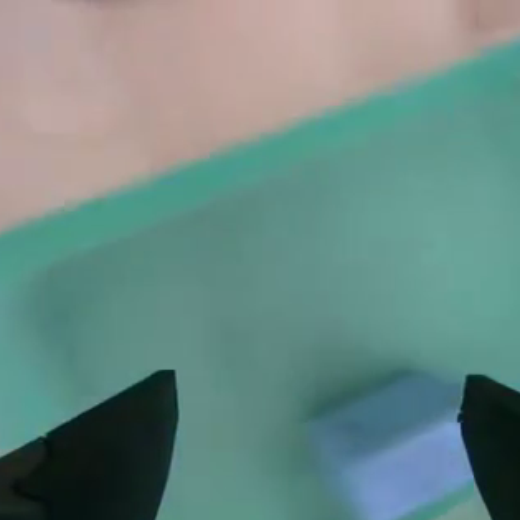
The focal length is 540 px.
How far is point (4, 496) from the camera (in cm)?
5.9
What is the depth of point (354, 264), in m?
0.218
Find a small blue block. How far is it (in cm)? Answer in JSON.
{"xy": [390, 468], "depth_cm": 18.4}
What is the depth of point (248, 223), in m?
0.204
